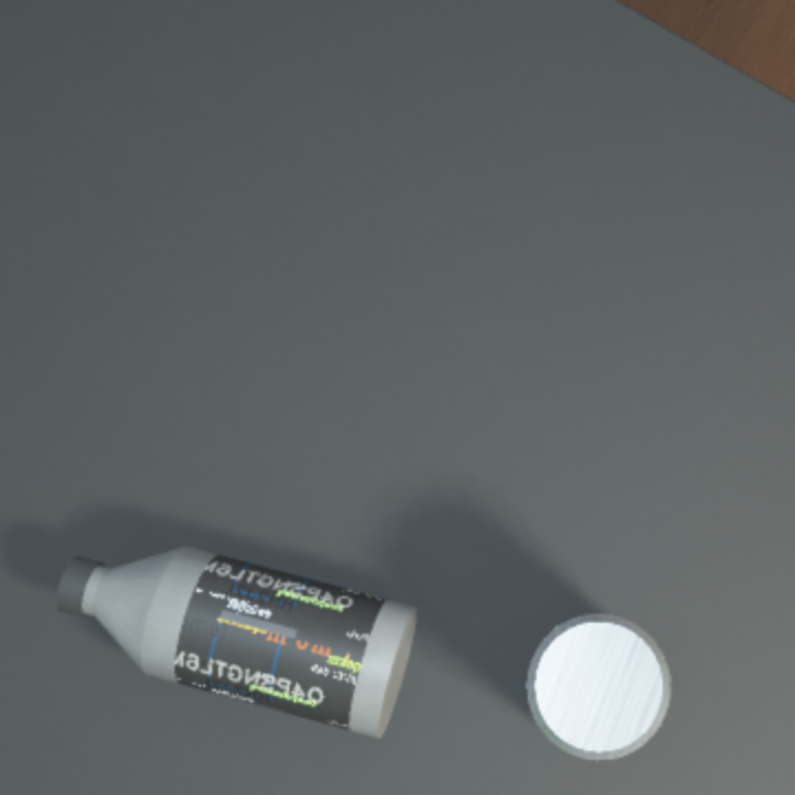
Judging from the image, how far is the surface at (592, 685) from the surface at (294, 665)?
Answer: 156 mm
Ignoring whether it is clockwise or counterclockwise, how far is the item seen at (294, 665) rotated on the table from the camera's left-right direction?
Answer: 16 deg
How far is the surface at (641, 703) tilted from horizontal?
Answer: 0 deg
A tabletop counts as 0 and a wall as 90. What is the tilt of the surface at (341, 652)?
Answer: 5 deg
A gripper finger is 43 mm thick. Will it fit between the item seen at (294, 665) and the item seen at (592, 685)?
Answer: yes
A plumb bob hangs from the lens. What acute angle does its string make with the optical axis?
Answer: 13 deg
